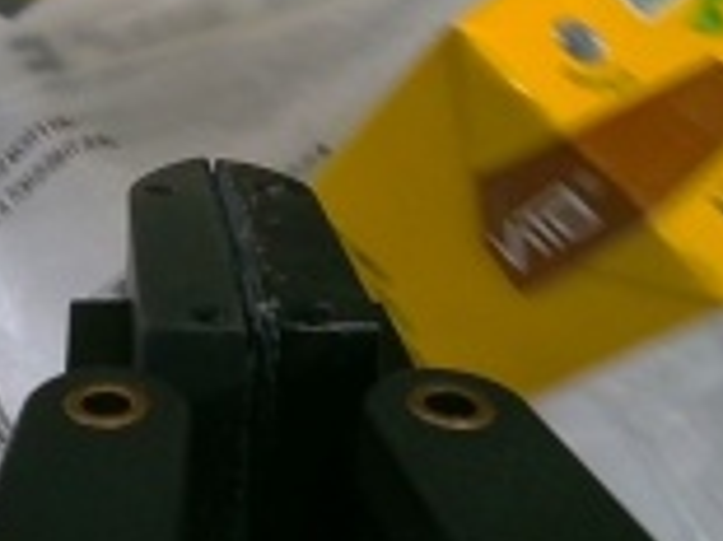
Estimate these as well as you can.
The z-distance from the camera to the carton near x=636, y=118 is 11 cm.
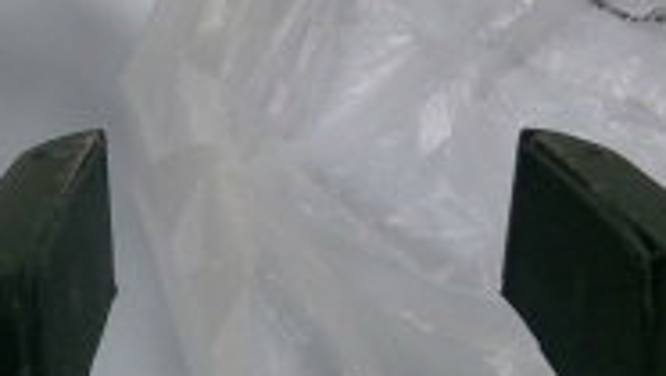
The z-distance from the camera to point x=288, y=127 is 22 cm.
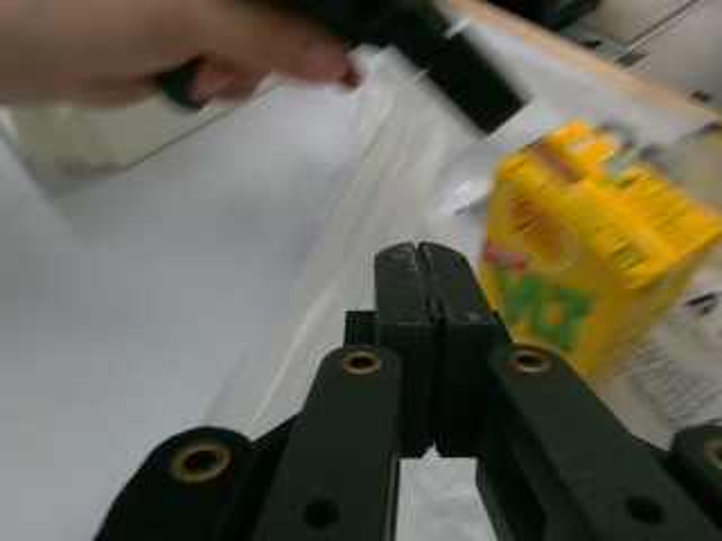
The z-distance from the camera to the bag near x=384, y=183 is 31 cm.
